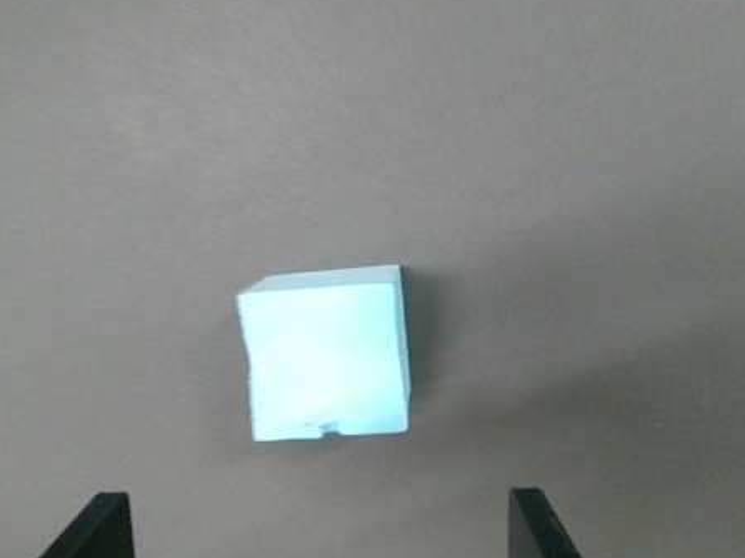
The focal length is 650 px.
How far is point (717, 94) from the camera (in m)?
0.279
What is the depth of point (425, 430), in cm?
30.8
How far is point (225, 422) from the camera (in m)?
0.315
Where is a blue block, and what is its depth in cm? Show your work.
Position in the image: (327, 330)
Endpoints: (250, 360), (405, 348)
Apparent span = √((405 - 250)² + (360 - 348)²) = 155 px
True span ≈ 5.9 cm
Depth = focal length × true span / apparent span = 650 × 5.9 / 155 = 24.7 cm
